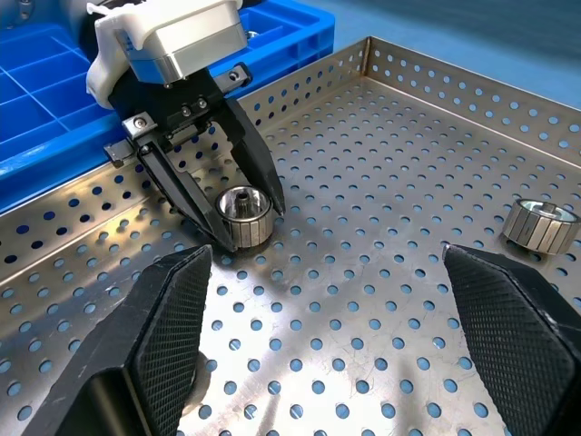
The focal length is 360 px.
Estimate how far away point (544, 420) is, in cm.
6.3
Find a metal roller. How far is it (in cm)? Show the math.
Position in the image: (539, 226)
Endpoints: (531, 249), (552, 204)
Span in pixels = sqrt((552 - 531)**2 + (249 - 204)**2) = 50 px
Actual span ~ 3.0 cm
Distance = focal length * actual span / span in pixels = 360 * 3.0 / 50 = 21.6 cm
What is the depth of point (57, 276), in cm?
21.3
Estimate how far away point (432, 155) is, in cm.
28.0
